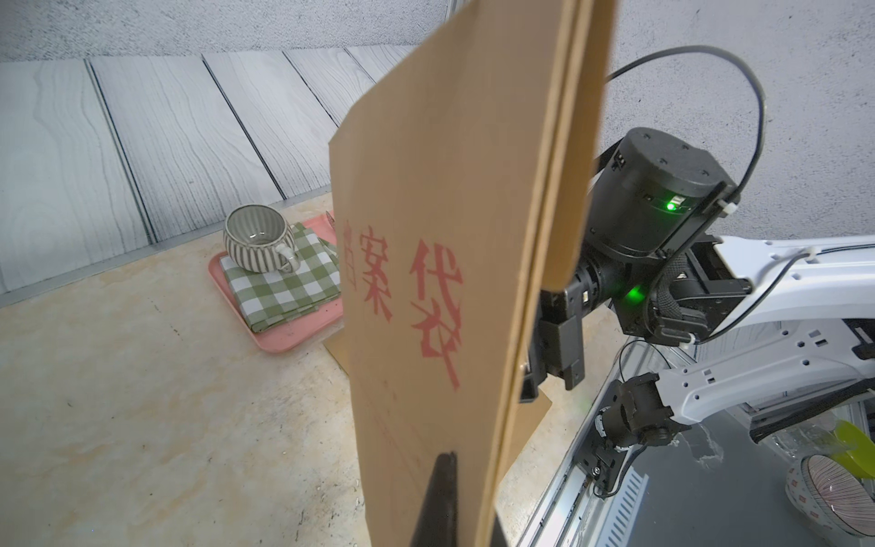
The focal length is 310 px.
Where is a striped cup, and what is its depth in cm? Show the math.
Position in the image: (259, 244)
Edges: (260, 205), (261, 272)
Span in the image = sqrt((261 - 260)^2 + (272 - 205)^2) = 67 px
True span ≈ 10.8 cm
Depth = focal length * true span / span in the image = 310 * 10.8 / 67 = 50.0 cm
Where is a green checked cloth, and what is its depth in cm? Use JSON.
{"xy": [275, 297], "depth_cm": 50.2}
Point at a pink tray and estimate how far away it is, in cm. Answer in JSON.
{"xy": [287, 335], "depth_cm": 48.6}
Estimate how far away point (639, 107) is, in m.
0.582
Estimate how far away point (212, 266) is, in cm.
51.3
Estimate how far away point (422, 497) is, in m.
0.107
